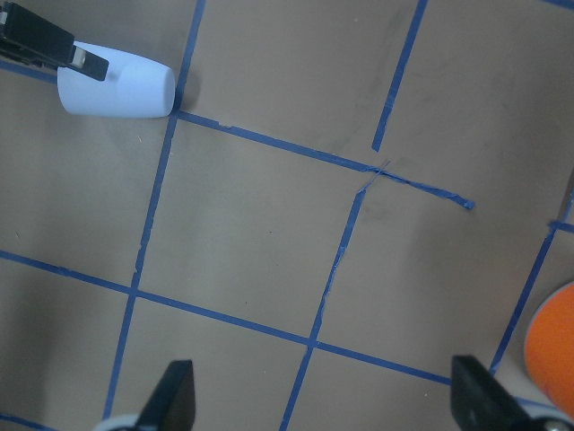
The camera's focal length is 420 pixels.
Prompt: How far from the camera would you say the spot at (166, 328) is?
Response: approx. 55.3 cm

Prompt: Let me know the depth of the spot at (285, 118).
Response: approx. 49.4 cm

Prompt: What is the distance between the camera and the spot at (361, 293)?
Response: approx. 53.1 cm

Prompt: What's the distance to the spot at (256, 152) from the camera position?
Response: approx. 50.4 cm

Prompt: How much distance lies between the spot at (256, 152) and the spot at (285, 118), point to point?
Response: approx. 5.3 cm

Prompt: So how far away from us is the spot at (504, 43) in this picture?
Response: approx. 46.7 cm

